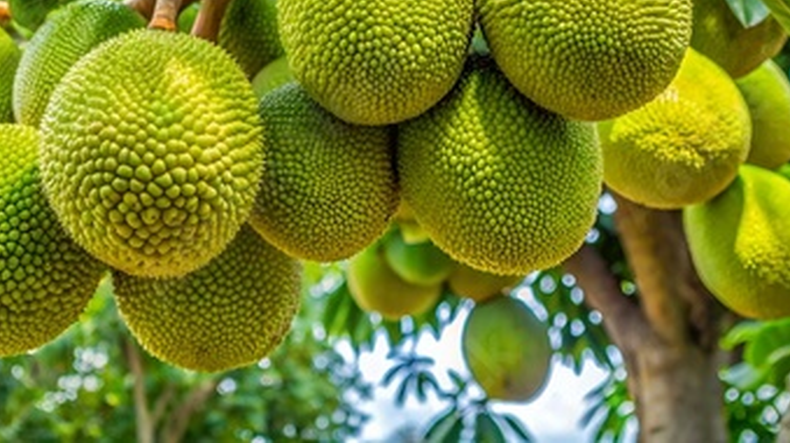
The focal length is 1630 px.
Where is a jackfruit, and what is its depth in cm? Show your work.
Location: (152, 152)
Endpoints: (150, 276), (154, 31)
Apparent size = sqrt((154 - 150)^2 + (276 - 31)^2) = 245 px
True size ≈ 24.7 cm
Depth = focal length * true size / apparent size = 1630 * 24.7 / 245 = 164.3 cm
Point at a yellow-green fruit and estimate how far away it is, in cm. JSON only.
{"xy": [376, 1], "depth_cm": 166.9}
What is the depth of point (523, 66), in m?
1.687
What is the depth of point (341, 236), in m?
1.765
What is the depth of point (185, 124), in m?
1.638
